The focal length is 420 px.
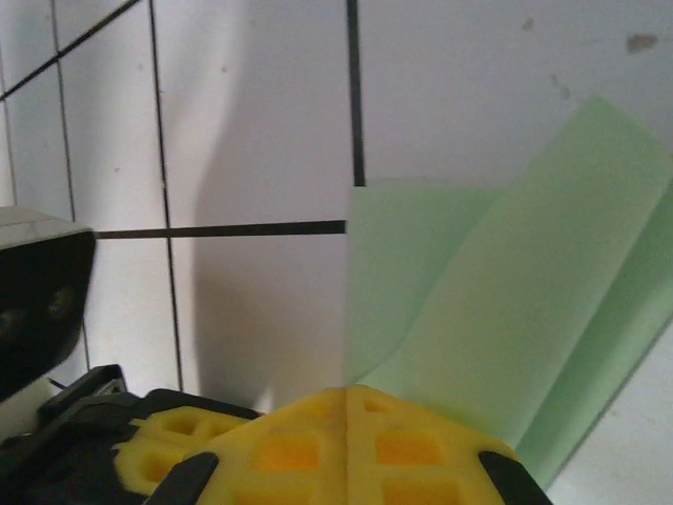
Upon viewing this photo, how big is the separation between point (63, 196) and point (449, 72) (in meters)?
0.238

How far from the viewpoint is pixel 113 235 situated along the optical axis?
8.22 inches

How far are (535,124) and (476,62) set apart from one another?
0.020 m

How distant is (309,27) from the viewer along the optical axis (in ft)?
0.396

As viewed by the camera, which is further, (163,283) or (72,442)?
(163,283)

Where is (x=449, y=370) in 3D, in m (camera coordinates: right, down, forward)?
(0.028, 0.028, 0.101)

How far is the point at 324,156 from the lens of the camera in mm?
122

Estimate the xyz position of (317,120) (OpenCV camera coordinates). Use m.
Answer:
(-0.006, -0.040, 0.122)

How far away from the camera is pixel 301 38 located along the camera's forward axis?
12.3 cm

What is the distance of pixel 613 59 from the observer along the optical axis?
0.078m

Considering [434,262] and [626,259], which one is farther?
[434,262]

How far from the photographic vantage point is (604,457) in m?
0.085

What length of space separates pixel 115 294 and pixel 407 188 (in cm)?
17.5

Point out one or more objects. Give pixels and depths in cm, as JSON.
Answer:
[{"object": "paper plane", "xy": [505, 316], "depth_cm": 9.2}, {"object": "black-and-white housing", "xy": [37, 305], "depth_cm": 11.2}]

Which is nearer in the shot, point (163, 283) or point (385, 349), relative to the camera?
point (385, 349)

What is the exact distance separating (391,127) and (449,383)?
6.6 centimetres

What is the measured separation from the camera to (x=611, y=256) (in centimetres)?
8.0

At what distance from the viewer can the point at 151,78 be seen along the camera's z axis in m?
0.174
